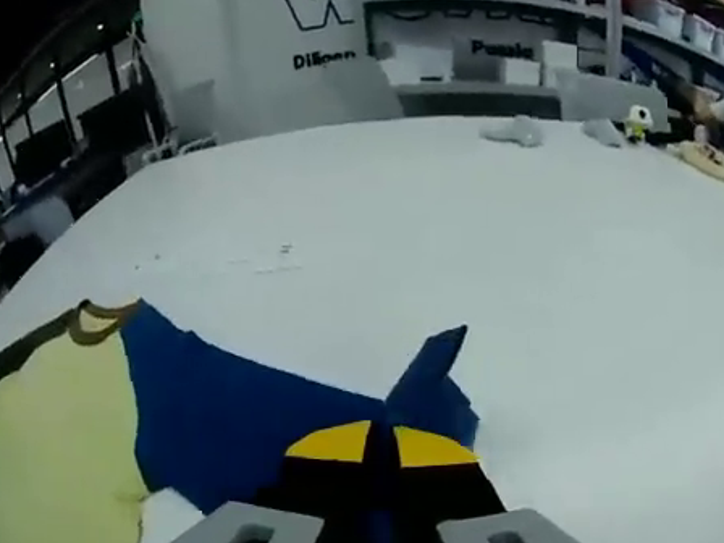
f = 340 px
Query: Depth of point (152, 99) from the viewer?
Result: 73.6 in, roughly.
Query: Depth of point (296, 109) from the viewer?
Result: 91.0 in, roughly.
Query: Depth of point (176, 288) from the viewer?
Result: 13.7 in, roughly.
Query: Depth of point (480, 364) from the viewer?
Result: 8.7 in, roughly.
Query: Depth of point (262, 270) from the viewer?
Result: 13.8 in, roughly.
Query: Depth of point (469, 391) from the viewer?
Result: 8.1 in, roughly.
